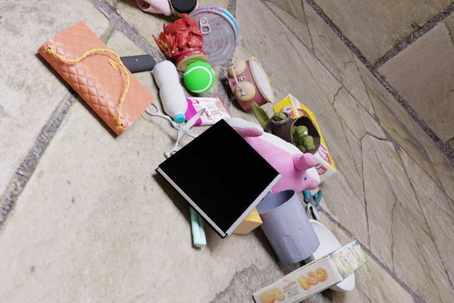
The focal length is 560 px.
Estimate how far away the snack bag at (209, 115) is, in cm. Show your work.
Opposite edges: (184, 113), (230, 115)
Physical size ~ 9.3 cm
Size in pixels = sqrt((230 - 184)**2 + (115 - 113)**2) = 46 px
Depth = focal length * physical size / size in pixels = 560 * 9.3 / 46 = 113.2 cm
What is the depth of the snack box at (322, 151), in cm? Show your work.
Opposite edges: (283, 97), (334, 174)
Physical size ~ 23.2 cm
Size in pixels = sqrt((334 - 283)**2 + (174 - 97)**2) = 92 px
Depth = focal length * physical size / size in pixels = 560 * 23.2 / 92 = 141.2 cm
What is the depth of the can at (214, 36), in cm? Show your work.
Opposite edges: (205, 5), (227, 62)
Physical size ~ 13.6 cm
Size in pixels = sqrt((227 - 205)**2 + (62 - 5)**2) = 61 px
Depth = focal length * physical size / size in pixels = 560 * 13.6 / 61 = 124.9 cm
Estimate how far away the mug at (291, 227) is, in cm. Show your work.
Opposite edges: (269, 193), (302, 260)
Physical size ~ 13.4 cm
Size in pixels = sqrt((302 - 269)**2 + (260 - 193)**2) = 75 px
Depth = focal length * physical size / size in pixels = 560 * 13.4 / 75 = 100.1 cm
